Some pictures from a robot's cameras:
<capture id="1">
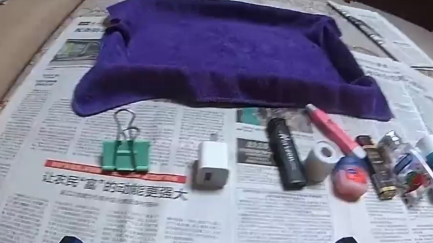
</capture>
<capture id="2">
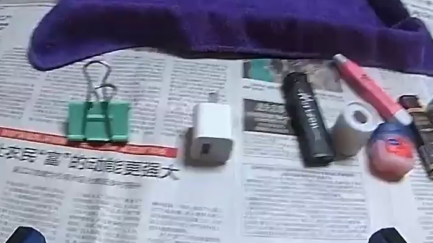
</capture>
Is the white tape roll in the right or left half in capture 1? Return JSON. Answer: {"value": "right"}
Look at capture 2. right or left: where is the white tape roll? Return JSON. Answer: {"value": "right"}
